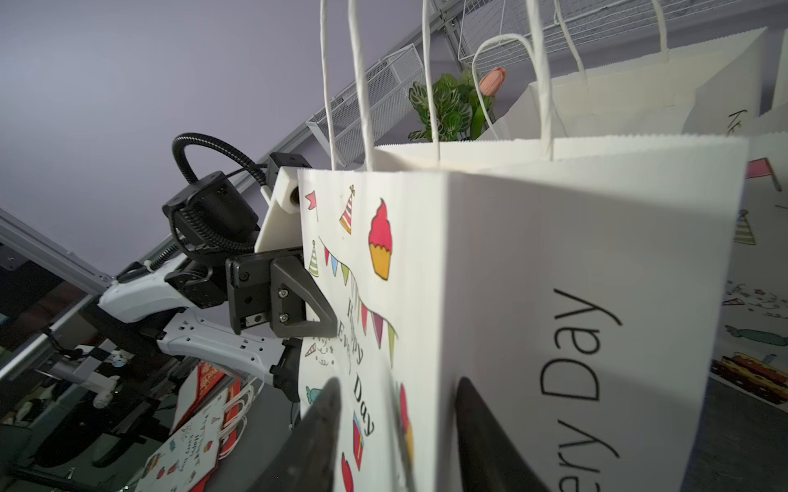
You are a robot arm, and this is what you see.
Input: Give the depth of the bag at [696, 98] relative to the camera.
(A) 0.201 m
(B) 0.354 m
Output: A
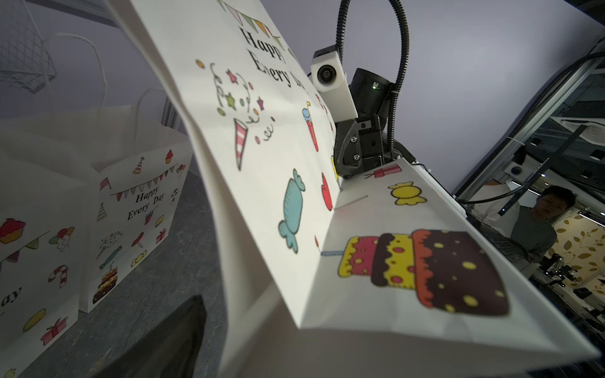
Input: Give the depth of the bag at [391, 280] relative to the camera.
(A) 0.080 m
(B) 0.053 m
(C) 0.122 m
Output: A
